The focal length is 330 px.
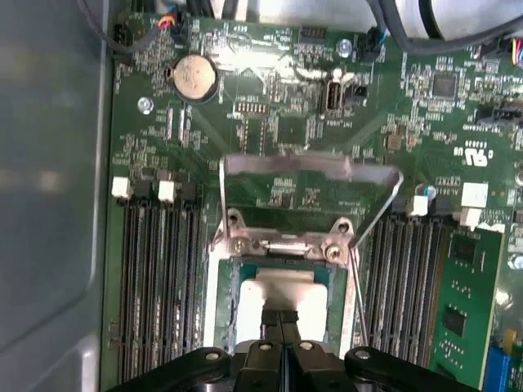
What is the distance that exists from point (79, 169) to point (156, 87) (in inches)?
2.11

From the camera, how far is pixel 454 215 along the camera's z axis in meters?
0.153

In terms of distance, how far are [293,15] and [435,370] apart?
0.641 feet

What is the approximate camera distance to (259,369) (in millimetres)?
94

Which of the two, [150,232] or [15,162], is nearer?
[15,162]

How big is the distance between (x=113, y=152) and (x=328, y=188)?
109 mm

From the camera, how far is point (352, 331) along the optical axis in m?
0.167

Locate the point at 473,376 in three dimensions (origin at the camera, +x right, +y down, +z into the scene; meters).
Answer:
(0.093, 0.077, 0.139)

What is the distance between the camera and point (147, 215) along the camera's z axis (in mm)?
159

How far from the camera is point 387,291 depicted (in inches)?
6.50

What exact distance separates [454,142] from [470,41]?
0.155 feet

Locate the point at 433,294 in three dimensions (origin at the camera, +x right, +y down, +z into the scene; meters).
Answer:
(0.088, 0.048, 0.163)

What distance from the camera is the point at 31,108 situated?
107 mm

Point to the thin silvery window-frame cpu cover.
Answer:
[302,166]

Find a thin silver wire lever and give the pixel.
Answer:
[357, 294]

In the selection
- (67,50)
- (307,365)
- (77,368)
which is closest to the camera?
(307,365)

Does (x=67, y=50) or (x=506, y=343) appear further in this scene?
(x=506, y=343)

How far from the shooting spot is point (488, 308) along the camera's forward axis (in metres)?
0.135

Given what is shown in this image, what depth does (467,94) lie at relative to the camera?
0.162 meters
